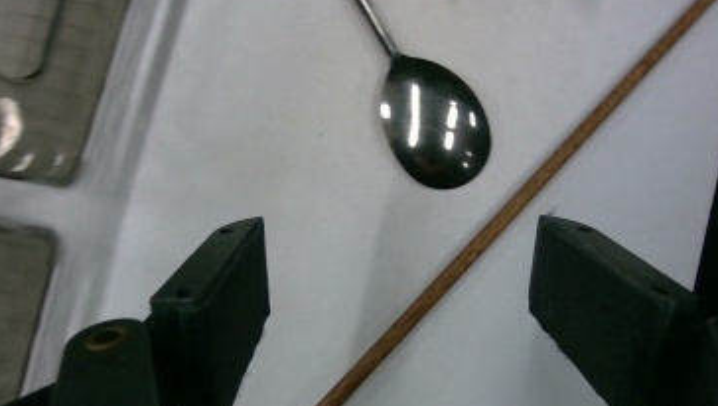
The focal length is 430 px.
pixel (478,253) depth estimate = 6.1 in.
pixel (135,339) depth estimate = 2.5 in.
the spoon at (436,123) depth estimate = 6.4 in.
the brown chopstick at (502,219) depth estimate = 6.1 in.
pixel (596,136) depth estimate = 6.1 in.
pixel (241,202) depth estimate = 6.8 in.
